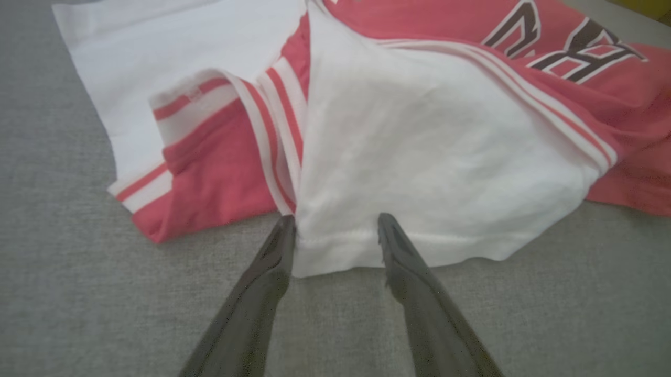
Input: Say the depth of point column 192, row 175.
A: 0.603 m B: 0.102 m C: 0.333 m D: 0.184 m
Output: B
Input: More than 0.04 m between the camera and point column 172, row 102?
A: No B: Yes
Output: B
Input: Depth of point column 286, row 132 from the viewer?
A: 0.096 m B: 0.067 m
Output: A
